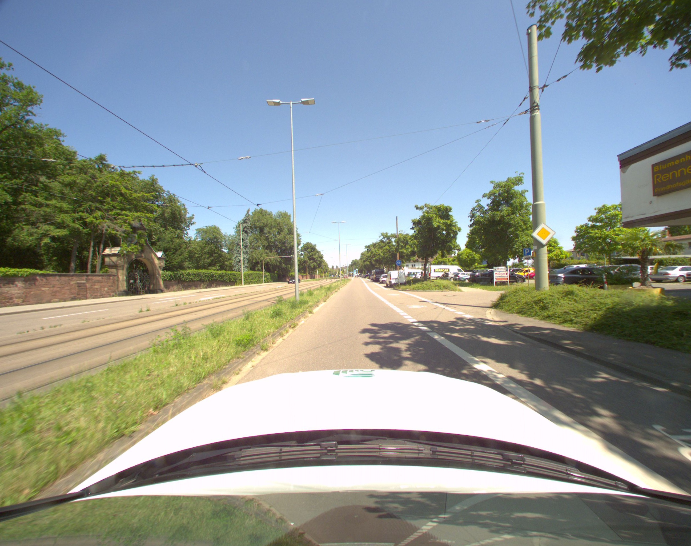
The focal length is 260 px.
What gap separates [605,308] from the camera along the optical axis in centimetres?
632

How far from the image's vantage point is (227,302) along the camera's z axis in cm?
1654

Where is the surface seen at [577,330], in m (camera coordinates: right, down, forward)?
(5.50, 1.42, 6.26)

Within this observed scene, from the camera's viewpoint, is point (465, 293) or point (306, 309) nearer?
point (306, 309)

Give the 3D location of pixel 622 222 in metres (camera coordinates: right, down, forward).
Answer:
(13.57, -2.41, 12.88)

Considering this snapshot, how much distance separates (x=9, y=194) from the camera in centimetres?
1756

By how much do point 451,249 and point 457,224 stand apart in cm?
244

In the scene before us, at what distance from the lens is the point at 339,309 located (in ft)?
37.0

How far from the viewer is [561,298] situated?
317 inches

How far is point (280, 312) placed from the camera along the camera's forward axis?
8.33 metres

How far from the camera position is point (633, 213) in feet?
40.9

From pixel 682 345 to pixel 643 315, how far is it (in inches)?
45.2

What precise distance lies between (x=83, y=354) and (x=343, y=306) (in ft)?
28.7

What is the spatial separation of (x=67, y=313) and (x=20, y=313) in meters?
2.42

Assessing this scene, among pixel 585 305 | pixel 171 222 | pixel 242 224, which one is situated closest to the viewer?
pixel 585 305

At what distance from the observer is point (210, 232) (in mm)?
50868

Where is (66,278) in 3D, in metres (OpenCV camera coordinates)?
(-19.70, 0.50, 17.96)

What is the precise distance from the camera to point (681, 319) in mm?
5089

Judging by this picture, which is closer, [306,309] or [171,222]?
[306,309]

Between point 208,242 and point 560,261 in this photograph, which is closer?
point 560,261

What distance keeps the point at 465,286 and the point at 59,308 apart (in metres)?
29.2

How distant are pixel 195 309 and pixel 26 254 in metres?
30.6

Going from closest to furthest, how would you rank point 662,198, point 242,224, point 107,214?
point 662,198 → point 107,214 → point 242,224
